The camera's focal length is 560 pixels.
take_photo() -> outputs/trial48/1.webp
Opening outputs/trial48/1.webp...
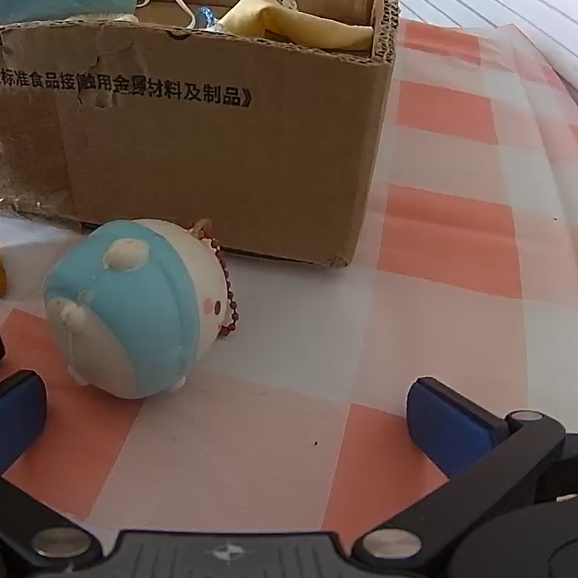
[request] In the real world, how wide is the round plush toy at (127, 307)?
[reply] 43 millimeters
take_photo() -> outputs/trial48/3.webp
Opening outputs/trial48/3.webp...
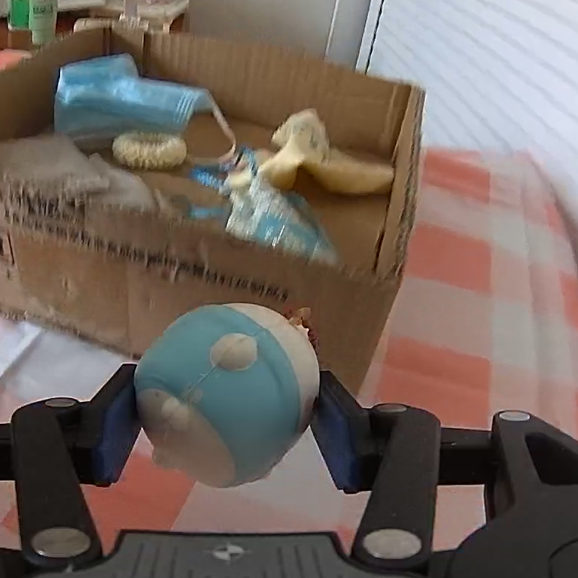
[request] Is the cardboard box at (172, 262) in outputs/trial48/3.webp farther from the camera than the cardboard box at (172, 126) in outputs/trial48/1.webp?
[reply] yes
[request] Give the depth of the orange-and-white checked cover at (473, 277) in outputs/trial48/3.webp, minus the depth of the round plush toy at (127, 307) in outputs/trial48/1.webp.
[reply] 195 millimeters
